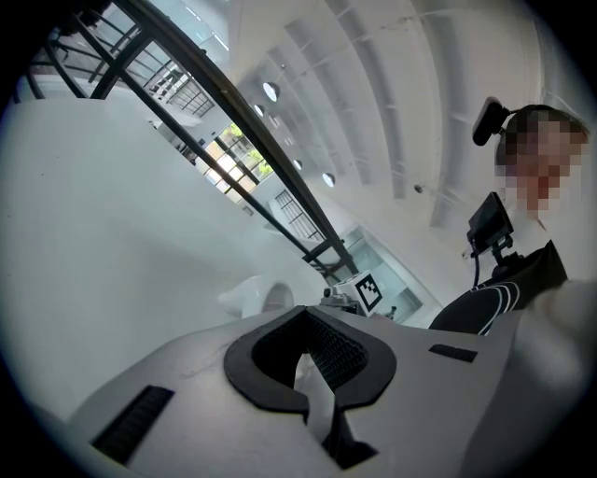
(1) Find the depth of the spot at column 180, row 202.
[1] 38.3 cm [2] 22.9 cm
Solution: [2]
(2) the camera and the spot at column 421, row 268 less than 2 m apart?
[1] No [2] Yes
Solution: [1]
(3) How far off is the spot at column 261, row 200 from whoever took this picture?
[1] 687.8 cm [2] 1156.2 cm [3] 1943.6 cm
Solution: [1]
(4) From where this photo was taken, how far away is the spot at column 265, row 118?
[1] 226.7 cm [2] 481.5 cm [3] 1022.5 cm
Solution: [2]
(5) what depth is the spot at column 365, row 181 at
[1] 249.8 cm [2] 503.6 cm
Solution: [2]
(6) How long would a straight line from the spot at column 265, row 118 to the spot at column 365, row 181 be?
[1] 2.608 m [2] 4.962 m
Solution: [2]
